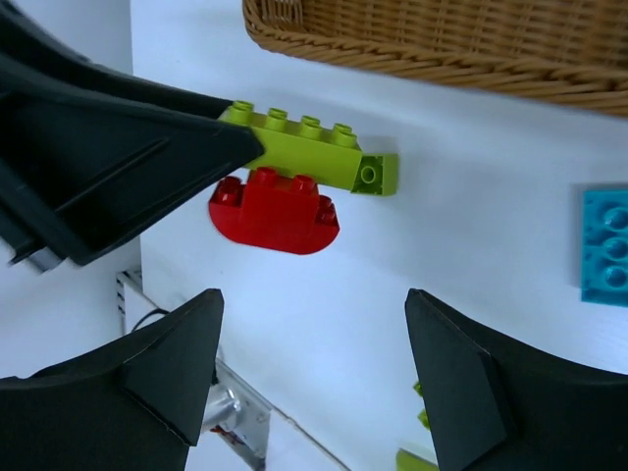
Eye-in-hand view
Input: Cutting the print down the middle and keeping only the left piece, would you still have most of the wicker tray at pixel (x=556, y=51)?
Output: no
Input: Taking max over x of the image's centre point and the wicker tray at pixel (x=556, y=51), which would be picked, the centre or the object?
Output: the object
